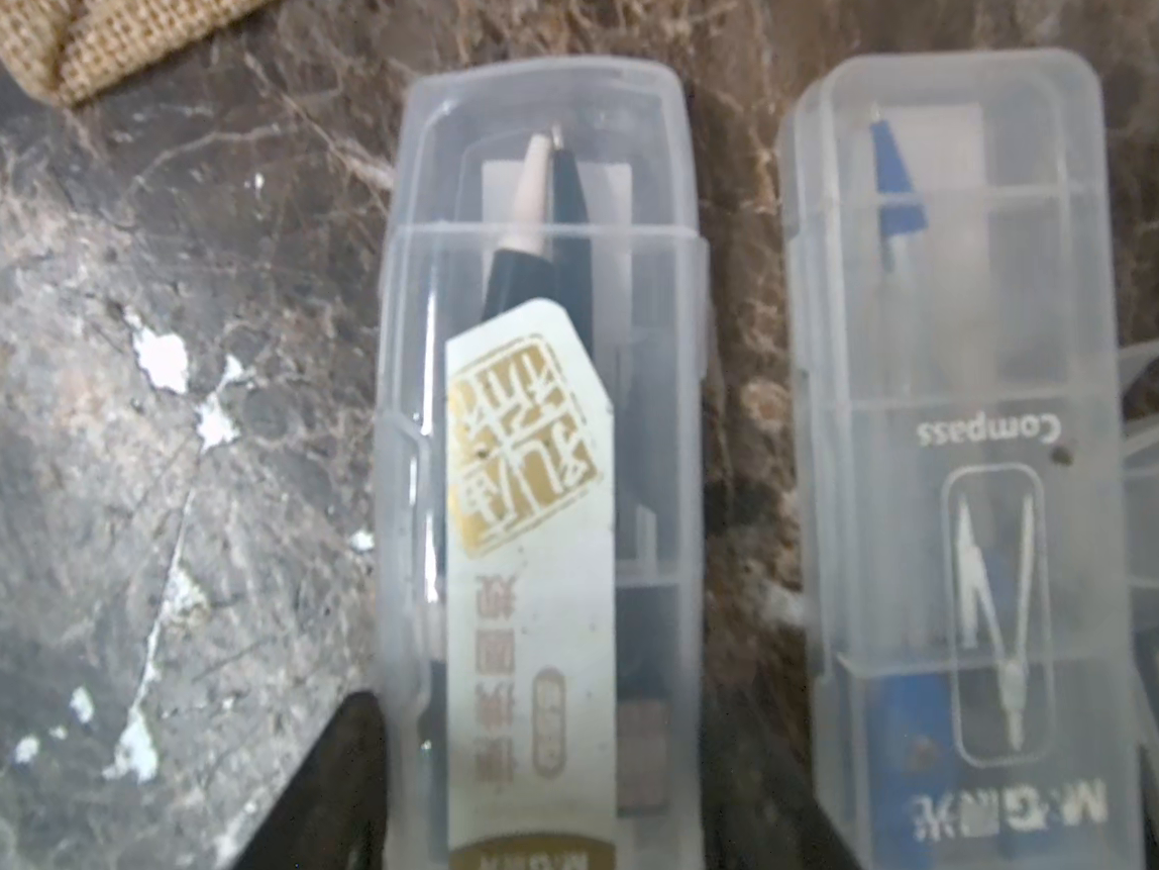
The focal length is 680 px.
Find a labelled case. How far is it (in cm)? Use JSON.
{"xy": [945, 207], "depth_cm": 9.9}
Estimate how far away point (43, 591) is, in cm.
10.6
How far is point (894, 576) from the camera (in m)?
0.10
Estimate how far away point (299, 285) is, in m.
0.11
